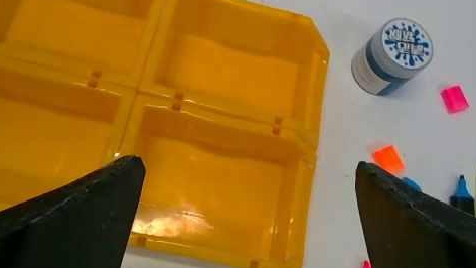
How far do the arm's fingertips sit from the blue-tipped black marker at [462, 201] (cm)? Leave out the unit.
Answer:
37.4
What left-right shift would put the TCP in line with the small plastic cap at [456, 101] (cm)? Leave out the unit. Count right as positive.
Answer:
+24.3
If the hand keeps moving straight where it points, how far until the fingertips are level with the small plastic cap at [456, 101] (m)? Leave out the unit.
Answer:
0.251
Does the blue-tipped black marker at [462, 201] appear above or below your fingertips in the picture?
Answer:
below
